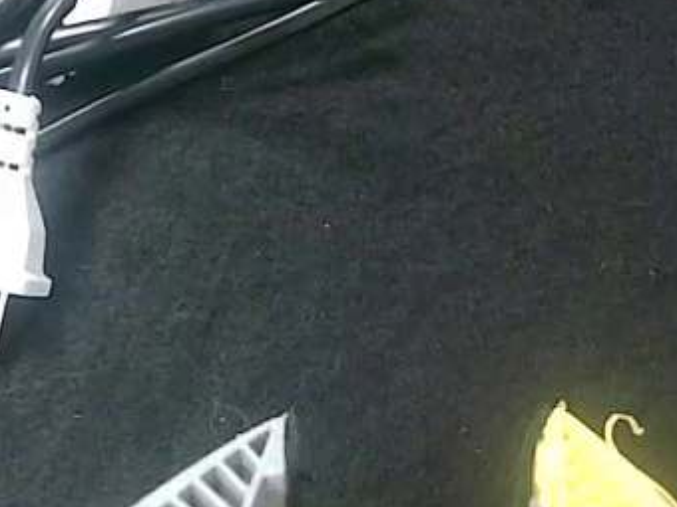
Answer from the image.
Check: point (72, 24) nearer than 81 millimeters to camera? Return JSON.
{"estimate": false}
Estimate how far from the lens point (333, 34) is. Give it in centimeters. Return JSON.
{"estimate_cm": 23.0}
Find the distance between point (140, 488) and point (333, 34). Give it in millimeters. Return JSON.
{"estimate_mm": 119}
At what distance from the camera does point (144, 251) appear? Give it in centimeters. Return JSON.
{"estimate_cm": 20.1}
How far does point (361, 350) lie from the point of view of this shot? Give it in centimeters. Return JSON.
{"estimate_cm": 19.3}
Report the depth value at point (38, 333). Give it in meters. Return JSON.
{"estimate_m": 0.192}
